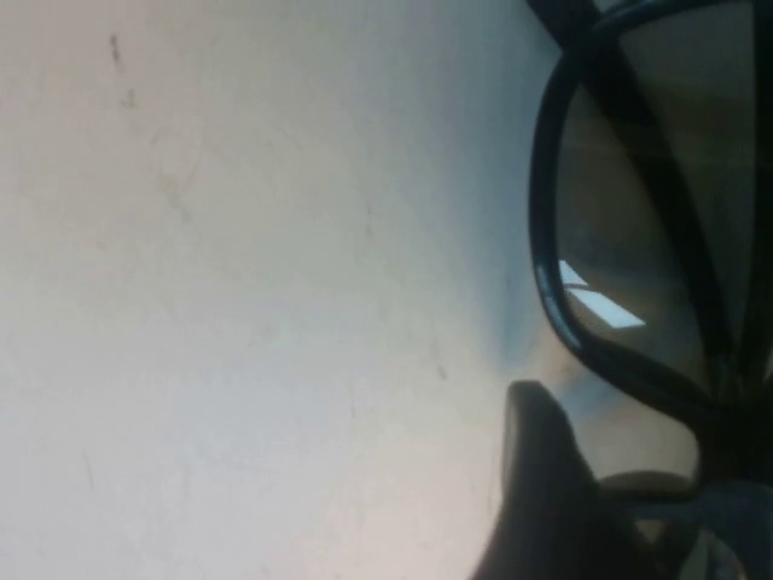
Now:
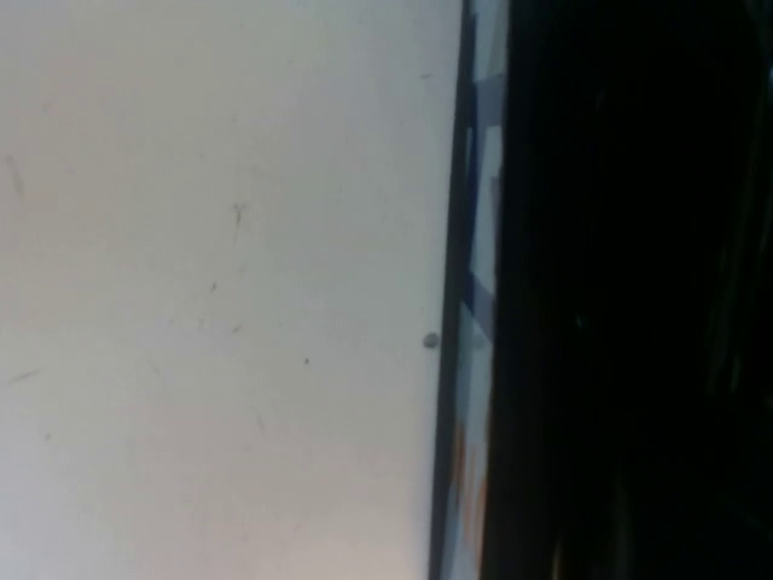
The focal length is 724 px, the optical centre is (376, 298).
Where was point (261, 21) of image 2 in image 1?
out of view
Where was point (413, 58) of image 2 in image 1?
out of view
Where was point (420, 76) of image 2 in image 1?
out of view
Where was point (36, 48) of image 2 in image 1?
out of view
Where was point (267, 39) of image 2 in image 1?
out of view
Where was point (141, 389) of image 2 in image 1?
out of view
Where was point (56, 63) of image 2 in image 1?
out of view
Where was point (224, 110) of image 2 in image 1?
out of view
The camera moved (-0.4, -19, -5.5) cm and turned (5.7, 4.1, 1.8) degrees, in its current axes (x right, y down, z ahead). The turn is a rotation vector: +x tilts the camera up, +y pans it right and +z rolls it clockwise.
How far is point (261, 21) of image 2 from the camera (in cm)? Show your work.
Same point in image 1: out of view, so can't triangulate
Estimated depth: about 13.8 cm
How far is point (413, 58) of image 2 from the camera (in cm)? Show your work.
Same point in image 1: out of view, so can't triangulate
Estimated depth: about 14.0 cm
